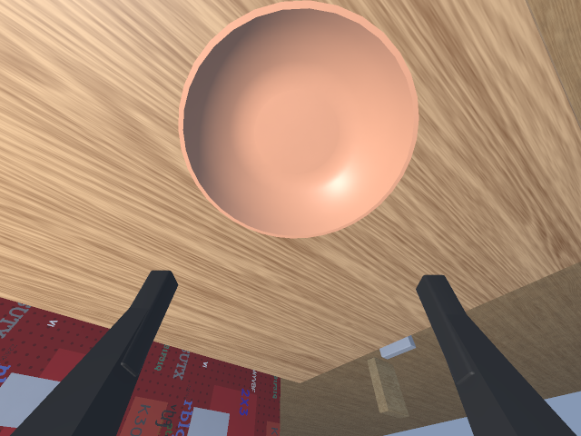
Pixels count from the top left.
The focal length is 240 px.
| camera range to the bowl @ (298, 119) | 18.7 cm |
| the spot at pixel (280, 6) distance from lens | 12.0 cm |
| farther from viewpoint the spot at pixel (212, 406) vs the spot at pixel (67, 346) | The spot at pixel (212, 406) |
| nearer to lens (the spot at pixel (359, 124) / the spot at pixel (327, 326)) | The spot at pixel (359, 124) |
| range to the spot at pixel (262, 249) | 28.1 cm |
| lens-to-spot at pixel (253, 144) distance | 19.9 cm |
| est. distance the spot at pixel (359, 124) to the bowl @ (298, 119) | 4.7 cm |
